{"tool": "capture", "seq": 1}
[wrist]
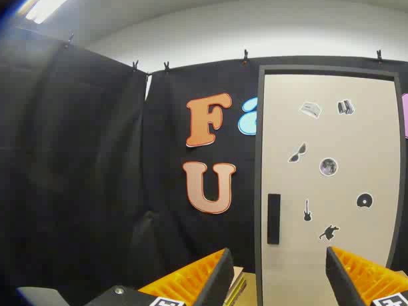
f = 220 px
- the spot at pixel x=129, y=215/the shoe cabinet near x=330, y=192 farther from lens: spot at pixel x=129, y=215
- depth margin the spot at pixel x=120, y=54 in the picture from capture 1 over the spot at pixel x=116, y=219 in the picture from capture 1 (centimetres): 85.2
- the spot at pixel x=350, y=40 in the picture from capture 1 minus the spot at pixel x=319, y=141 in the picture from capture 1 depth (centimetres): 53.8
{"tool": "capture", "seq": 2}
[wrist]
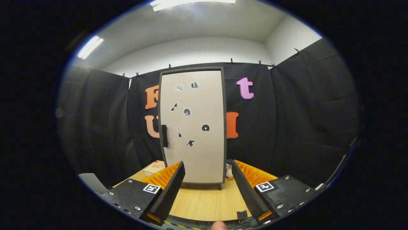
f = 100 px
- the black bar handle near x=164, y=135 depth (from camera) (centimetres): 54.2
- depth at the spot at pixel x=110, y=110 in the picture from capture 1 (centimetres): 124.2
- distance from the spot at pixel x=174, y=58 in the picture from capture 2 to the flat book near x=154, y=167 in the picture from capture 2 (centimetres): 159.1
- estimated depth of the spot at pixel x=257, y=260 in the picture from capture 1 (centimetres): 50.2
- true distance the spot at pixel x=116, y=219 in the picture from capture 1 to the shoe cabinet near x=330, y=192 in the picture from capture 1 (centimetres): 112.5
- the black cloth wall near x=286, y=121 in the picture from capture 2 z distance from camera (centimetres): 90.0
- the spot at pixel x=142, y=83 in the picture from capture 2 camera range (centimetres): 120.4
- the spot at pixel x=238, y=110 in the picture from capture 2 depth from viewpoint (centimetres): 111.1
